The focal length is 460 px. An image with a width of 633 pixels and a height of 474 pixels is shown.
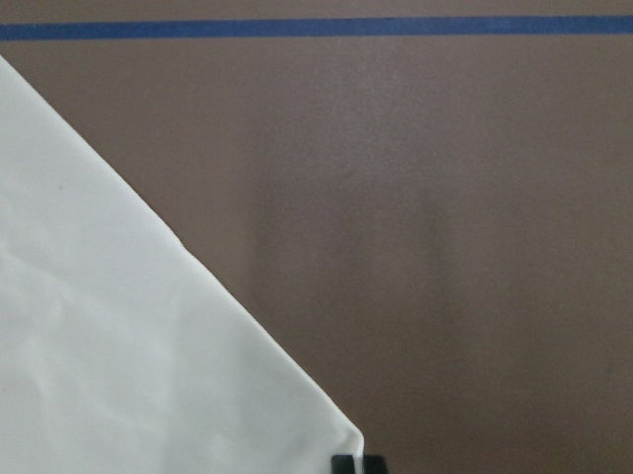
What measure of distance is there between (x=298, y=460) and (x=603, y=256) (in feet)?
0.45

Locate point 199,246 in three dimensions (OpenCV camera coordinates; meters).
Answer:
(-0.048, 0.004, 0.187)

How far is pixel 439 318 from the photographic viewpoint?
17.1cm

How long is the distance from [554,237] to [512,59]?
0.272ft

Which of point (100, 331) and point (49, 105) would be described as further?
point (49, 105)

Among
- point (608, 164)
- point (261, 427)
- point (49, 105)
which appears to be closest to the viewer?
point (261, 427)

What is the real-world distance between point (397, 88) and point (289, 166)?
60 millimetres

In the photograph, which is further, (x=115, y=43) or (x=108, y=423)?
(x=115, y=43)

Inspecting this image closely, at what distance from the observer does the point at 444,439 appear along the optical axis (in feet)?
0.52

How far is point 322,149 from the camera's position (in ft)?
0.64

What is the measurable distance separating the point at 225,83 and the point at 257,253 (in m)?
0.08

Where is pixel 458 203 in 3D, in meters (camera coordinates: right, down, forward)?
(0.057, -0.013, 0.184)

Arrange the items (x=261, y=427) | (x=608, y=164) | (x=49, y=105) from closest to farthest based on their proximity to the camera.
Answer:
(x=261, y=427)
(x=608, y=164)
(x=49, y=105)

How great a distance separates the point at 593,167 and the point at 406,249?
3.29 inches

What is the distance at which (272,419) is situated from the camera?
0.16 metres

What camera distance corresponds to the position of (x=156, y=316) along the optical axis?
0.18m

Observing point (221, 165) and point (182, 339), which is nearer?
point (182, 339)

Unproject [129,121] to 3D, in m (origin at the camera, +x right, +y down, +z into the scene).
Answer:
(-0.086, -0.052, 0.208)

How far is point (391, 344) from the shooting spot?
170mm

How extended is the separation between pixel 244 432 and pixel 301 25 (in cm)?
17.9

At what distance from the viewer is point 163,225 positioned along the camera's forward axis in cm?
19.0

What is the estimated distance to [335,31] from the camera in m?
0.21

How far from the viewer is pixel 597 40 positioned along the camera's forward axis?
0.20 m
